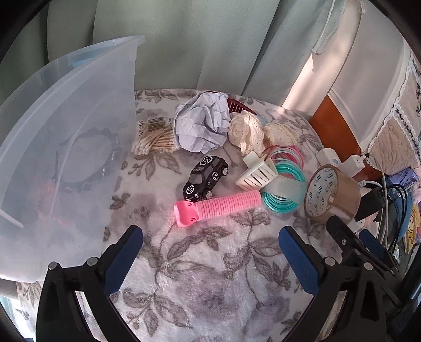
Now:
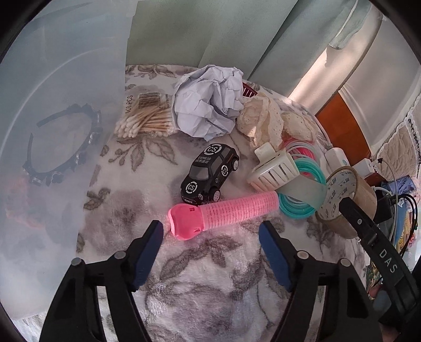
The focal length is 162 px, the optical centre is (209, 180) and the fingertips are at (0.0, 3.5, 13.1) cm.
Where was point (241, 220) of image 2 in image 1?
[228, 212]
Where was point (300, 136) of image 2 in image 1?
[281, 143]
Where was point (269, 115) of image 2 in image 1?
[250, 129]
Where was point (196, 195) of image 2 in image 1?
[194, 195]
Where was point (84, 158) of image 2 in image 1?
[108, 171]
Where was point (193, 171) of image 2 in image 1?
[191, 178]
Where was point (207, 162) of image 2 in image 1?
[201, 170]
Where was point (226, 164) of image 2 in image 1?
[216, 171]
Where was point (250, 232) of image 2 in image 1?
[239, 223]
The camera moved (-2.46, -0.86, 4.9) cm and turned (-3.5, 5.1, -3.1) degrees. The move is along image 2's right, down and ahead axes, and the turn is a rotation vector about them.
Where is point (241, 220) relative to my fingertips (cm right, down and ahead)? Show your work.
Same point in image 1: (228, 212)
Lens distortion: small
Corrected for the turn = (228, 212) rotated by (3.5, -5.1, 3.1) degrees = (212, 202)
Shift in x = 212 - 241 = -29 px
Pixels from centre = 212 - 209 = 3 px
Depth = (focal length · move right - pixels from centre · move ahead) / shift = (162 · (-2.46) - 3 · 4.9) / (-29) = (-398.52 - 14.7) / (-29) = -413.22 / (-29) = 14.2 cm
Right of the camera ≈ 2.9 cm
Down from the camera ≈ 3.7 cm
From the fingertips = (right, down, depth) - fingertips = (2.9, 3.7, 14.2) - (0.0, 3.5, 13.1) = (2.9, 0.2, 1.1) cm
Between the fingers? maybe
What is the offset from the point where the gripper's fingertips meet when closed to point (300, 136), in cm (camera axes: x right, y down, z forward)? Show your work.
Same point in image 1: (281, 143)
Lens distortion: too large to triangulate
Estimated depth ≈ 18.0 cm
Right of the camera ≈ 11.8 cm
Down from the camera ≈ -5.6 cm
From the fingertips = (right, down, depth) - fingertips = (11.8, -5.6, 18.0) - (0.0, 3.5, 13.1) = (11.8, -9.1, 4.9) cm
Between the fingers? no
